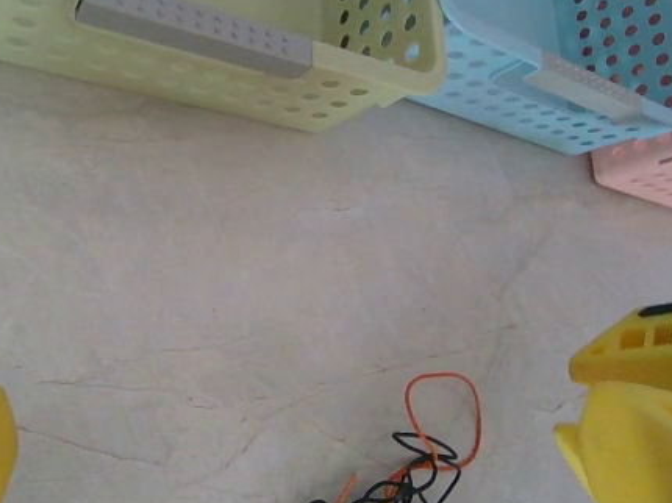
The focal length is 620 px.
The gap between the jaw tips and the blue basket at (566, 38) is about four hundred twenty-six millimetres.
